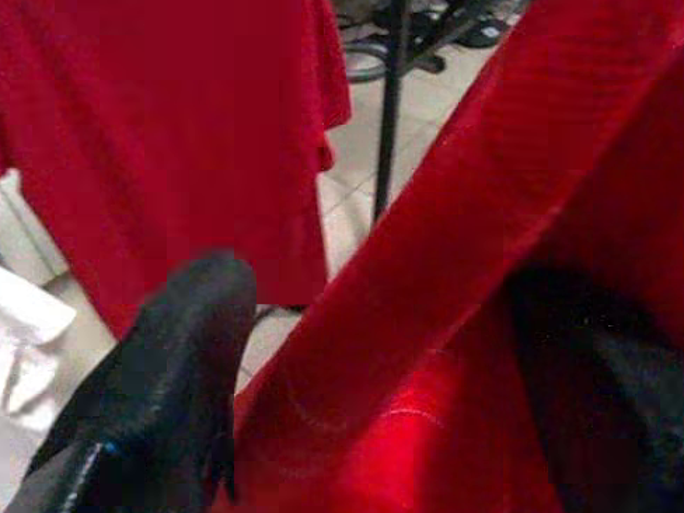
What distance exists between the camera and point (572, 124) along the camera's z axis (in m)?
0.061

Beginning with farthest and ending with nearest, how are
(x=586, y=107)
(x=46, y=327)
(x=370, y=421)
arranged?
1. (x=46, y=327)
2. (x=370, y=421)
3. (x=586, y=107)

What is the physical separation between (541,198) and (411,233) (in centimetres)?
1.6

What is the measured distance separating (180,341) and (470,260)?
1.45 inches

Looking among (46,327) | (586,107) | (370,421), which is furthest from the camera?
(46,327)

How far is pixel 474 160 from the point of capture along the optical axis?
0.065 metres

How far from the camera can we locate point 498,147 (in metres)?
0.064

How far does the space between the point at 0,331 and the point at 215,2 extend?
13.77 inches

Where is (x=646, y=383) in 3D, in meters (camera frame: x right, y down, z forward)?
(0.034, 0.014, 0.065)

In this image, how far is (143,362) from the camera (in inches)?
2.60

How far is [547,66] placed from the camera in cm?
6.0

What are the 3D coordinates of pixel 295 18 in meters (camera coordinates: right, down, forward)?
(-0.047, -0.238, 0.560)

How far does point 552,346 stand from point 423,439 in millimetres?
39

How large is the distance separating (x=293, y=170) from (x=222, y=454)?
24.77 inches

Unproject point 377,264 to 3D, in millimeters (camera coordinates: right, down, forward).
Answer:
(5, 1, 74)

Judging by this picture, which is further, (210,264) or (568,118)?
(210,264)

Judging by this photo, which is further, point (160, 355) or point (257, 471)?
point (257, 471)

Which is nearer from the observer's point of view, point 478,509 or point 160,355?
point 160,355

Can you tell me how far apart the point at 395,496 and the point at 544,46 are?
0.084 meters

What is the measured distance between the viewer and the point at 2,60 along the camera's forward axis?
1.785ft

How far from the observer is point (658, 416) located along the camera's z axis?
62 millimetres

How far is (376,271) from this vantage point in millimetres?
74

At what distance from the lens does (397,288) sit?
0.073 m
